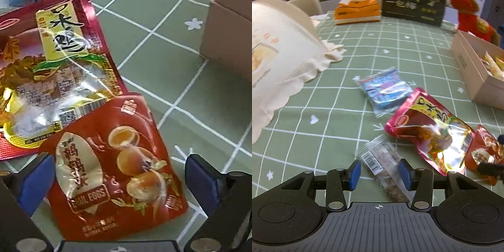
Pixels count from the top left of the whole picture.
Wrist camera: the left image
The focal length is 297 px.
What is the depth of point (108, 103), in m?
0.17
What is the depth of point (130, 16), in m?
0.24
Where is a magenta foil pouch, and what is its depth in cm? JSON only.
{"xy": [47, 67], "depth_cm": 19.7}
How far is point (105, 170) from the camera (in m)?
0.15
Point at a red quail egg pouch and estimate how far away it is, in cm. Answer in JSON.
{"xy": [115, 170], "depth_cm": 15.1}
